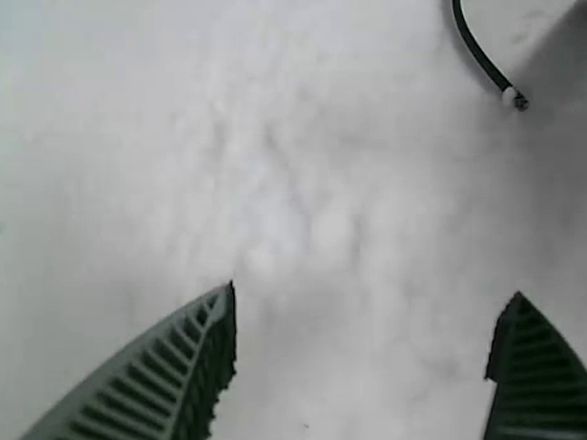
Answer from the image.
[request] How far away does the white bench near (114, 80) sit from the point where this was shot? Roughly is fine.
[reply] approx. 0.21 m
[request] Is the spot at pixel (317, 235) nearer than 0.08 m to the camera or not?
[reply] no
